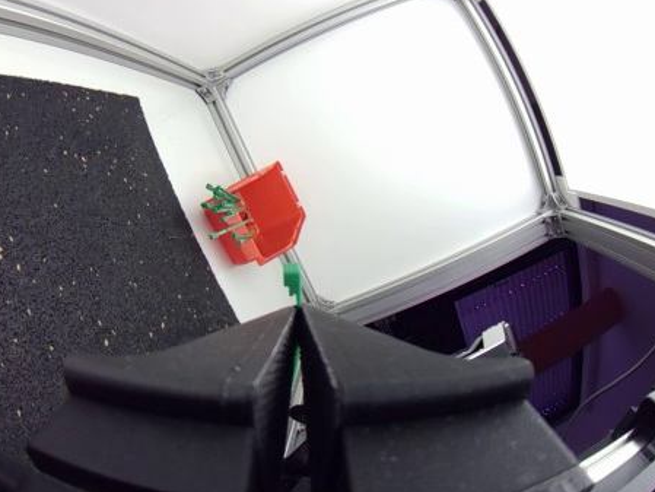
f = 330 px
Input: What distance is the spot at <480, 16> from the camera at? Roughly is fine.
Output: 66 cm or so.
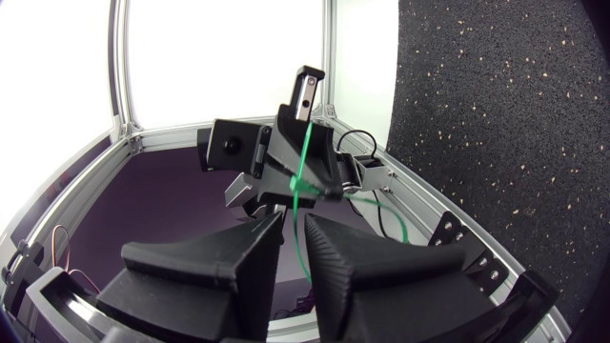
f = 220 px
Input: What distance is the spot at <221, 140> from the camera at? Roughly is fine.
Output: 19 cm or so.
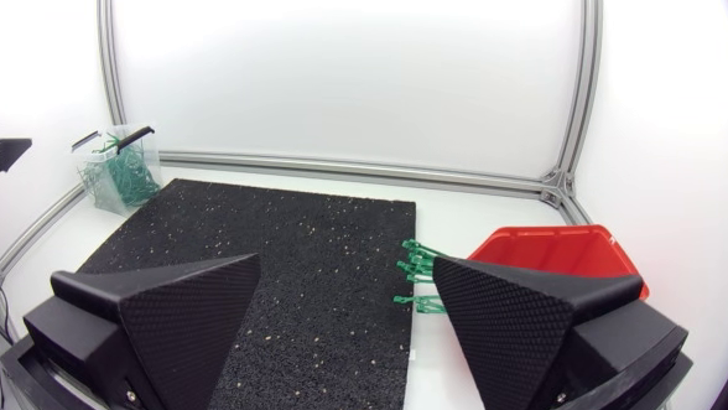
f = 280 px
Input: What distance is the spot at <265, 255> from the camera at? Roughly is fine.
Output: 42 cm or so.
